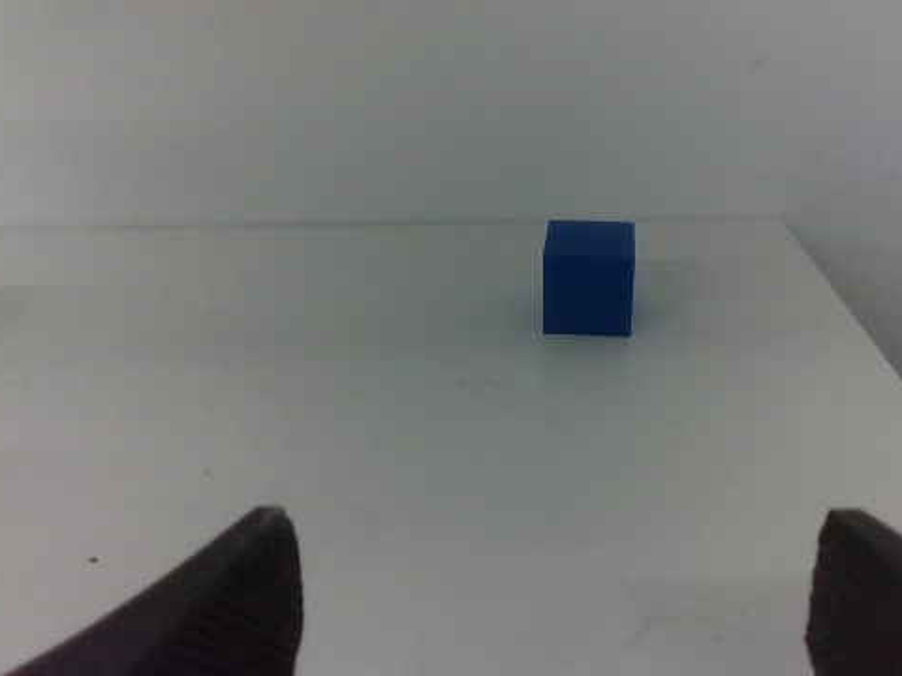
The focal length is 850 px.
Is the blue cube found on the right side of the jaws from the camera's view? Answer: Yes.
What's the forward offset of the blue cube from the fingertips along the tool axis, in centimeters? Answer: 36.5
